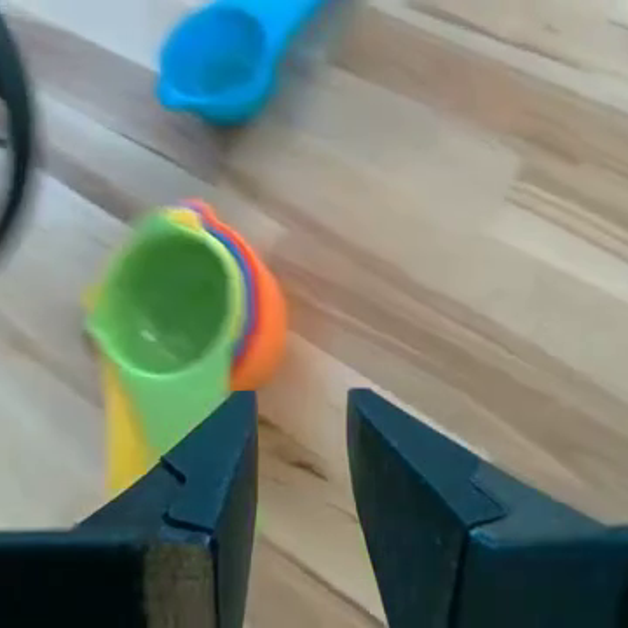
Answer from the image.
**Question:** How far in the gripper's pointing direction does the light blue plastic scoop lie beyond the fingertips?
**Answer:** ~25.0 cm

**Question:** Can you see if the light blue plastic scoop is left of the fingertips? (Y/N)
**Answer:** Y

